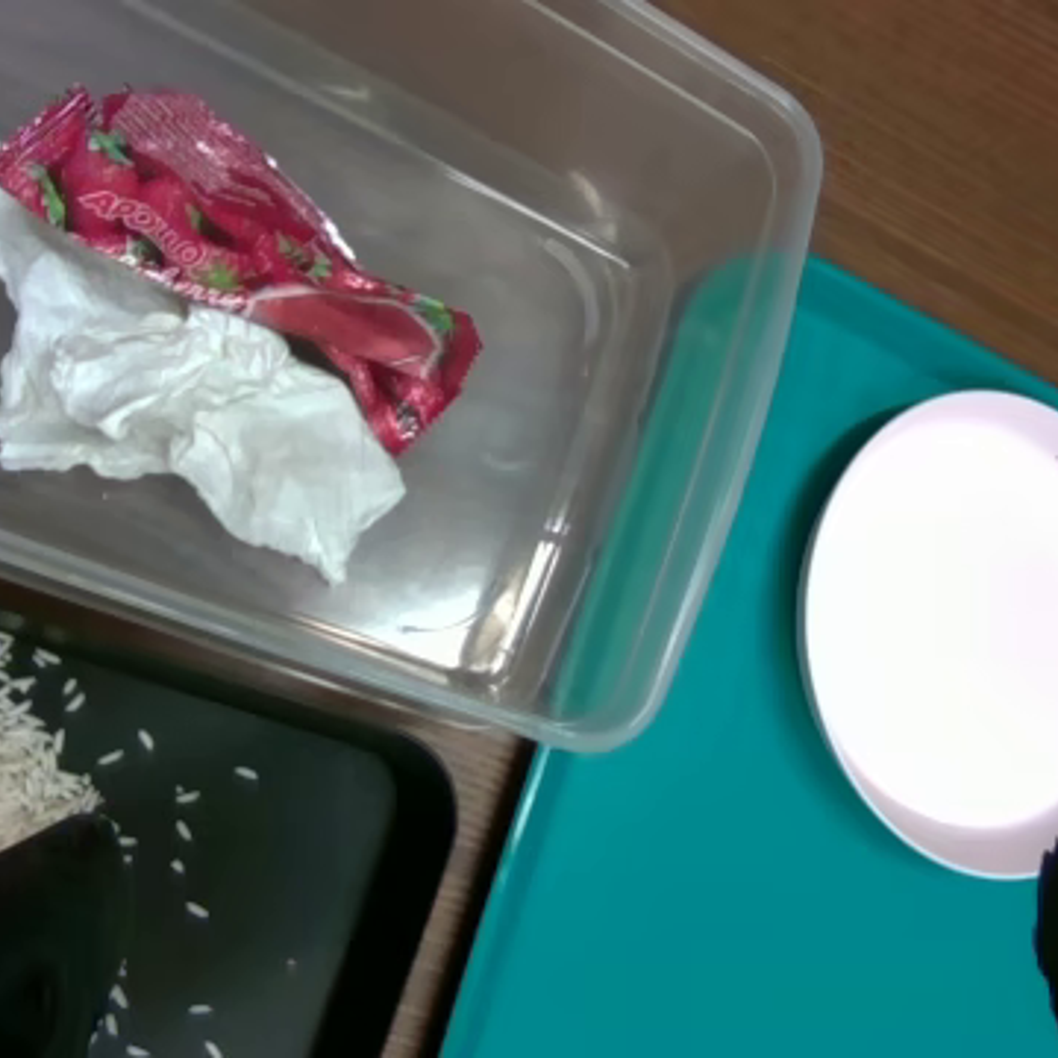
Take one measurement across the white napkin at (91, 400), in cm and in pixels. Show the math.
Real size ≈ 5.8 cm
Edges: (45, 469), (165, 291)
Size in the image = √((165 − 45)² + (469 − 291)²) = 215 px
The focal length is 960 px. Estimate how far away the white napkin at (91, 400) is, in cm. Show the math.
Distance = focal length × real size ÷ size in the image = 960 × 5.8 ÷ 215 = 25.9 cm
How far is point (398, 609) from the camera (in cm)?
30.9
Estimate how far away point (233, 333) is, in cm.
26.4
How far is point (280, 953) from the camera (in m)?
0.285
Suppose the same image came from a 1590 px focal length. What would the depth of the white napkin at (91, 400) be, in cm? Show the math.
Distance = focal length × real size ÷ size in the image = 1590 × 5.8 ÷ 215 = 42.9 cm
